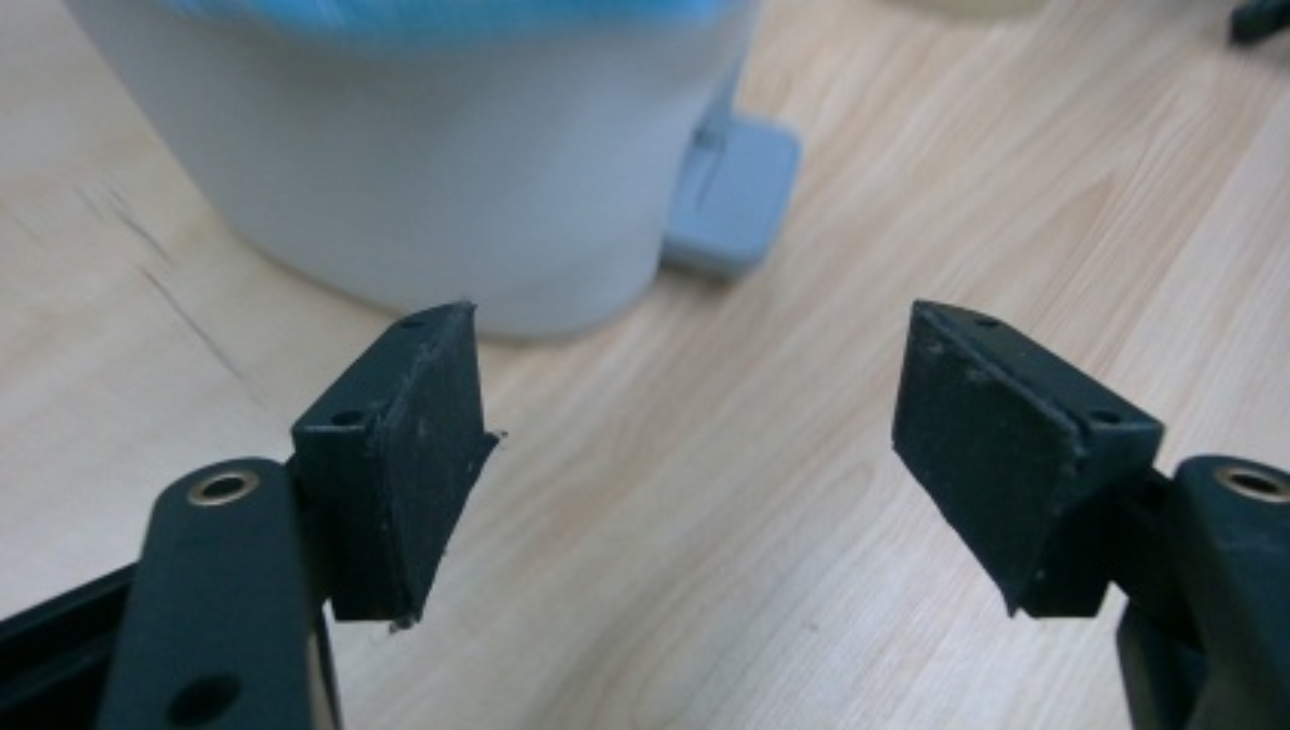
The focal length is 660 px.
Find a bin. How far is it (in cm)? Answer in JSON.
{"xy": [460, 168], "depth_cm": 15.3}
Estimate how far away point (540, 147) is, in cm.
15.0
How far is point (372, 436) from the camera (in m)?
0.072
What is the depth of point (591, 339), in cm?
22.7
